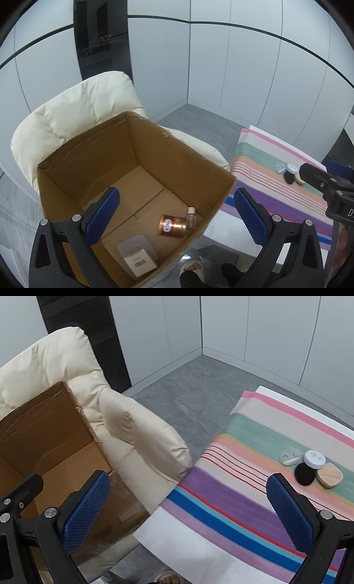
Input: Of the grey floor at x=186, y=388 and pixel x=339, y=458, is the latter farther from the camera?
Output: no
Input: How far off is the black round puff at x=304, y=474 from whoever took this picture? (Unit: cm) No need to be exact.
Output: 33
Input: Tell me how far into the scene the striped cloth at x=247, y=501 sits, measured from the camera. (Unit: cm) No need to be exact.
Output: 33
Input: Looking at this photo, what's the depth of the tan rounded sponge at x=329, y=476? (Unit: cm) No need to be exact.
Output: 30
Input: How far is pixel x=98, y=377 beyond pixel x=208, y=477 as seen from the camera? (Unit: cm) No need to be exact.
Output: 13
